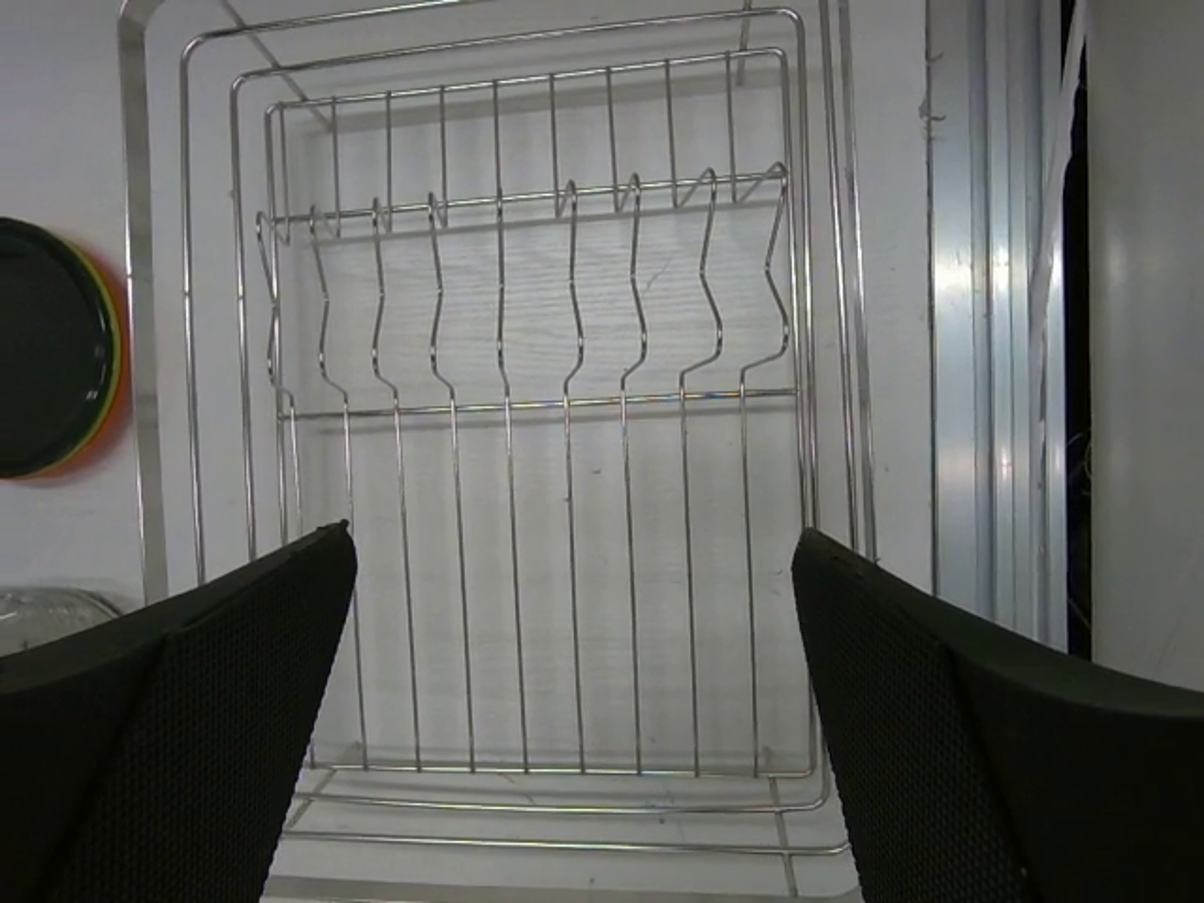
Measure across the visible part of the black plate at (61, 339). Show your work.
Physical size ≈ 12.8 cm
Edges: (60, 239), (60, 463)
Apparent size = 463 - 239 = 224 px
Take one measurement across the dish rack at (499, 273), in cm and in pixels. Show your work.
Physical size ≈ 41.8 cm
Edges: (140, 449), (870, 449)
Apparent size = 870 - 140 = 730 px
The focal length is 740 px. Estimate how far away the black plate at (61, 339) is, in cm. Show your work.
Depth = focal length × physical size / apparent size = 740 × 12.8 / 224 = 42.3 cm
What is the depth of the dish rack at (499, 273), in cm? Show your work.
Depth = focal length × physical size / apparent size = 740 × 41.8 / 730 = 42.4 cm
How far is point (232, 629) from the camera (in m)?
0.100
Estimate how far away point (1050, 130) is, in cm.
40.8
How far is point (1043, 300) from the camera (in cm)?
41.4
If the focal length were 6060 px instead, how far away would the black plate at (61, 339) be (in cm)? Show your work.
Depth = focal length × physical size / apparent size = 6060 × 12.8 / 224 = 346.3 cm
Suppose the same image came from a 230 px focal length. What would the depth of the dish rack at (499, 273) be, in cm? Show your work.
Depth = focal length × physical size / apparent size = 230 × 41.8 / 730 = 13.2 cm
